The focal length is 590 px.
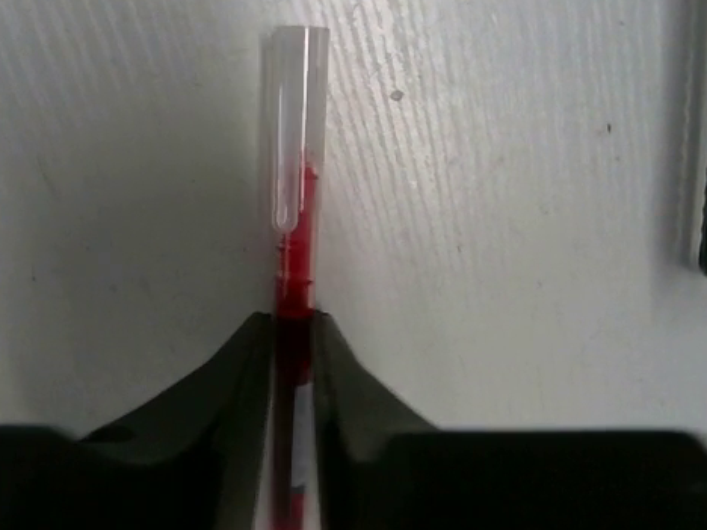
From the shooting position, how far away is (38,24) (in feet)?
0.40

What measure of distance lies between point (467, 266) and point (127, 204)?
0.281 ft

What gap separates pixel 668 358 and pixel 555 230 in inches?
2.15

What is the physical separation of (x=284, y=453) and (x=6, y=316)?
0.255 feet

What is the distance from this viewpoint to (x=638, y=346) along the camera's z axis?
0.558 ft

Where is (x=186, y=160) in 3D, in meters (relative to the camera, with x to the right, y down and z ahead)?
(-0.039, -0.024, 0.135)

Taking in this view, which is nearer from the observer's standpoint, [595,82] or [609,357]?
[595,82]

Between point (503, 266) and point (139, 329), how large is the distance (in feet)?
0.31

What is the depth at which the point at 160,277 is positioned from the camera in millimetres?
142

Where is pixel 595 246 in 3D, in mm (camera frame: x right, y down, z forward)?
(63, -5, 159)

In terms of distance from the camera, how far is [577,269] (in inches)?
6.30

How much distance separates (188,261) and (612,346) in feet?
0.39

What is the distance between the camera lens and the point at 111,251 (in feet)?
0.45

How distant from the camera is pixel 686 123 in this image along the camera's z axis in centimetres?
15.3

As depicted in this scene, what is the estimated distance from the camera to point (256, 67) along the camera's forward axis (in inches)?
5.20

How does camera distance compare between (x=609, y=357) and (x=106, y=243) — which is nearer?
(x=106, y=243)

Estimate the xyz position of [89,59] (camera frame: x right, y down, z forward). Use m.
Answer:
(-0.058, -0.045, 0.126)

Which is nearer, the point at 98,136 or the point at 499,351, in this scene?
the point at 98,136

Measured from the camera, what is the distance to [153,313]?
0.14m

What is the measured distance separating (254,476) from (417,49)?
0.10 metres

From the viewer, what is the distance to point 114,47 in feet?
0.41
